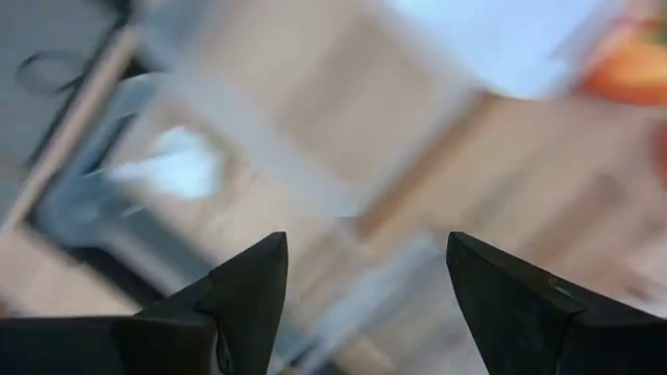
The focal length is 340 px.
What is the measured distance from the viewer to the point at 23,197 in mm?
311

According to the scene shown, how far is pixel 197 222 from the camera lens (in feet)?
1.011

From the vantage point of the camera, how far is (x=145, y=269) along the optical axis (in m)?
0.305

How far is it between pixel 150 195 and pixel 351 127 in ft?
0.630

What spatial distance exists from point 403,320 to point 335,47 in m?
0.246

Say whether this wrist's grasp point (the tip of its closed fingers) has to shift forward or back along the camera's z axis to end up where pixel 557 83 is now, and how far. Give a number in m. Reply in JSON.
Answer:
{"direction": "forward", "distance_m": 0.075}

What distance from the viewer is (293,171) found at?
0.949 ft

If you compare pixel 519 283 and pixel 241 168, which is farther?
pixel 241 168

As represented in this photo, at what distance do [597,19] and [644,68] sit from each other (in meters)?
0.044

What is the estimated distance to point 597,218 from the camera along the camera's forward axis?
0.277 meters

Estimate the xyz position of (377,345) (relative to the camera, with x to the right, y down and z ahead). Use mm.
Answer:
(39, 147, 321)

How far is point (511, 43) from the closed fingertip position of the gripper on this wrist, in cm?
16.7

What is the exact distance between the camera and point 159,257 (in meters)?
0.299

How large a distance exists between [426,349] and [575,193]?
19.0 cm

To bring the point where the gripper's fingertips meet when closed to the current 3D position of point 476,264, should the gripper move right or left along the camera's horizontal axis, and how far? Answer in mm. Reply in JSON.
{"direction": "right", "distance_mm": 26}

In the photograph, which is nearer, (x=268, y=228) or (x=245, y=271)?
(x=245, y=271)

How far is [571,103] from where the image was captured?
0.260 metres

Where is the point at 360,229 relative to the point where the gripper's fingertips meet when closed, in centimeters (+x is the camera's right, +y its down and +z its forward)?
(1.0, 1.5, 18.7)

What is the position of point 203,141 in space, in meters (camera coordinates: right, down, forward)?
(-0.114, -0.043, 0.289)

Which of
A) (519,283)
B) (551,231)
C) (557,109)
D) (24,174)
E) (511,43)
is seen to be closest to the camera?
(519,283)

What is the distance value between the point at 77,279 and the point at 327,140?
28.5 cm

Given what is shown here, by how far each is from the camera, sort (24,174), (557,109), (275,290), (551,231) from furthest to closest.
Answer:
1. (24,174)
2. (551,231)
3. (557,109)
4. (275,290)

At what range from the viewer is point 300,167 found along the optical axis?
0.945ft

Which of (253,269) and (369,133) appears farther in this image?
(369,133)

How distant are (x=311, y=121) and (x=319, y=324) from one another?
0.190m

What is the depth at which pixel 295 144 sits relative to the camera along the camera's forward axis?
284 mm

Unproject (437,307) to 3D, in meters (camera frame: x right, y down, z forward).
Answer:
(0.091, 0.106, 0.306)
